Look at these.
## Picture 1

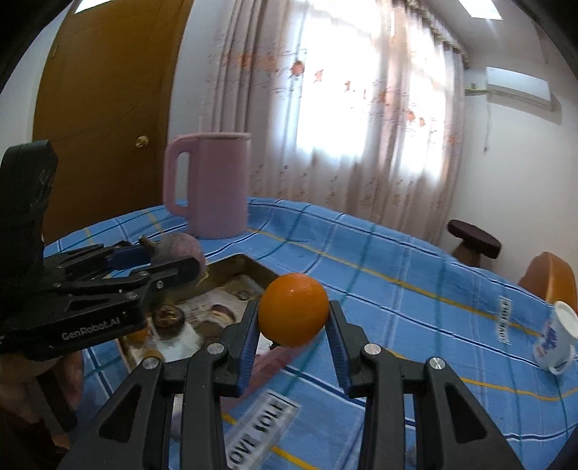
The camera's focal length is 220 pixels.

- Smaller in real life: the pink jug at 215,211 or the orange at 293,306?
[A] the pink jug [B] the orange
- B
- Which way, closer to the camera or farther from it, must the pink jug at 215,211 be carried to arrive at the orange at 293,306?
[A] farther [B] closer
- B
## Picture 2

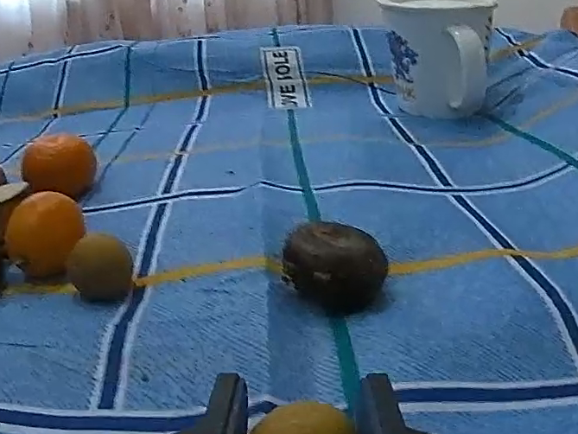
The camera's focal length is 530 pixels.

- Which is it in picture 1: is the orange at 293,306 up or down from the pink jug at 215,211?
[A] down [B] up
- A
